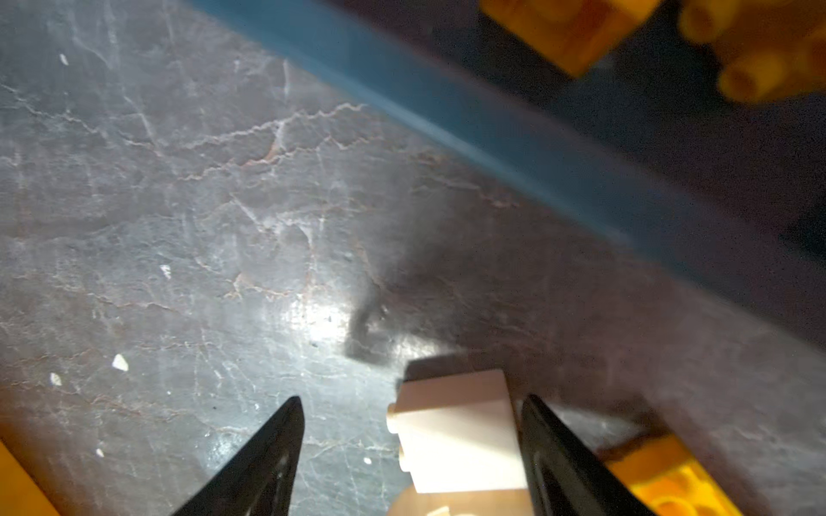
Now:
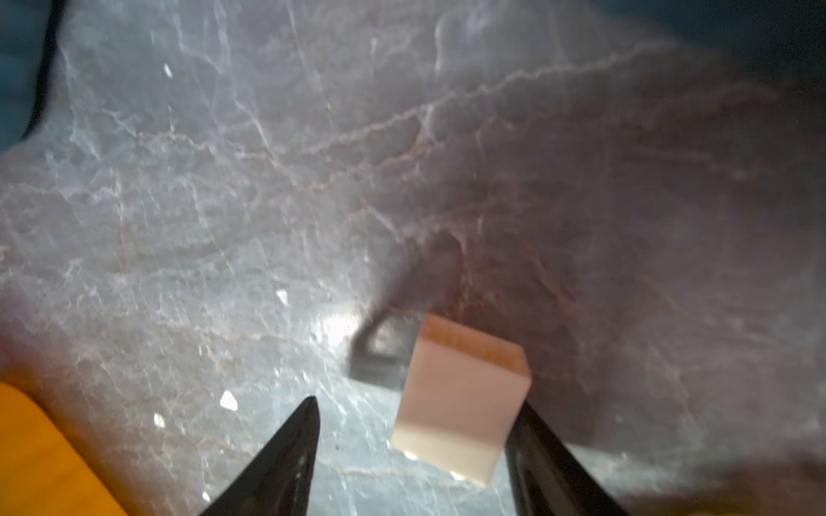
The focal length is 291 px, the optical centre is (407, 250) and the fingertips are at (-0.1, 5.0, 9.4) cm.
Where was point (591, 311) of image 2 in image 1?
[405, 301]
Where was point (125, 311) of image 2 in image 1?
[23, 274]
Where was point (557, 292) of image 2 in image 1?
[380, 283]
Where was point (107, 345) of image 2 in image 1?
[6, 305]
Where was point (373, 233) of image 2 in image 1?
[239, 222]
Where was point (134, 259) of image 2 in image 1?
[32, 225]
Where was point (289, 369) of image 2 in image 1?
[172, 336]
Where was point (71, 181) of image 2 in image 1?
out of view
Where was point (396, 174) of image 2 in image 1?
[257, 174]
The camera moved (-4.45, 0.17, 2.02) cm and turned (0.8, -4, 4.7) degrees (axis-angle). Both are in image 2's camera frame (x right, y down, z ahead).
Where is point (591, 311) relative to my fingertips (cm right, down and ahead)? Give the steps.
Match in image 1: (405, 301)
Lens distortion: small
Without the rotation = (405, 301) rotated by (-0.8, 4, -4.7) degrees = (430, 304)
Parallax in x = 430 - 591 = -161 px
Pixels from centre = 430 - 407 = 23 px
Depth = (focal length * move right - pixels from centre * move ahead) / parallax = (291 * (-4.45) - 23 * 2.02) / (-161) = (-1294.95 - 46.46) / (-161) = -1341.41 / (-161) = 8.3 cm
Right of the camera = (x - centre x) * depth / focal length = (591 - 407) * 8.3 / 291 = 5.2 cm
Down from the camera = (y - centre y) * depth / focal length = (311 - 250) * 8.3 / 291 = 1.7 cm
From the fingertips = (right, down, depth) - fingertips = (5.2, 1.7, 8.3) - (-0.1, 5.0, 9.4) = (5.3, -3.3, -1.1) cm
Would the fingertips close on that exact spot? no
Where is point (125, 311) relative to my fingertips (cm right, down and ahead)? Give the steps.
Match in image 1: (23, 274)
Lens distortion: small
Without the rotation = (23, 274) rotated by (-0.8, 4, -4.7) degrees = (76, 304)
Parallax in x = 76 - 125 = -49 px
Pixels from centre = 76 - 407 = -331 px
Depth = (focal length * move right - pixels from centre * move ahead) / parallax = (291 * (-4.45) - (-331) * 2.02) / (-49) = (-1294.95 - (-668.62)) / (-49) = -626.33 / (-49) = 12.8 cm
Right of the camera = (x - centre x) * depth / focal length = (125 - 407) * 12.8 / 291 = -12.4 cm
Down from the camera = (y - centre y) * depth / focal length = (311 - 250) * 12.8 / 291 = 2.7 cm
From the fingertips = (right, down, depth) - fingertips = (-12.4, 2.7, 12.8) - (-0.1, 5.0, 9.4) = (-12.3, -2.3, 3.4) cm
Would the fingertips close on that exact spot? no
